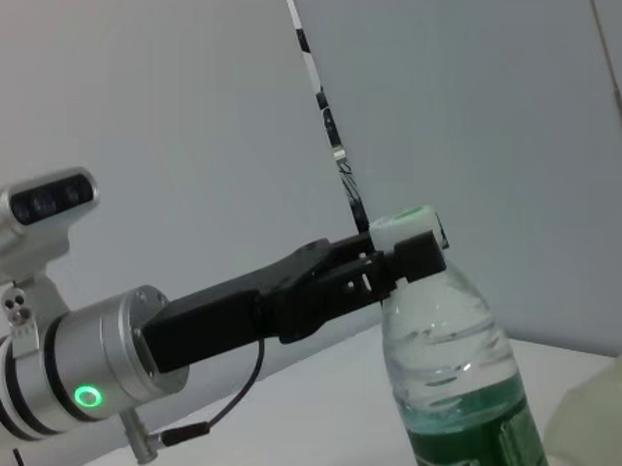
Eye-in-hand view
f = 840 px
closer: the spot at (248, 434) or the spot at (284, 111): the spot at (248, 434)
camera range gap the spot at (241, 354) over the spot at (489, 287): 12.2 cm
camera range to the spot at (568, 195): 64.8 cm
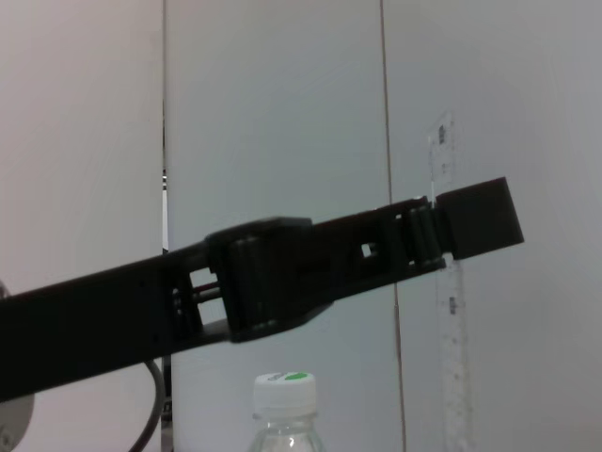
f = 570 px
closer: the spot at (401, 335) or the spot at (83, 227): the spot at (401, 335)
camera range gap the spot at (188, 386) over the spot at (451, 40): 28.5 cm
camera range to the spot at (297, 177): 65.7 cm
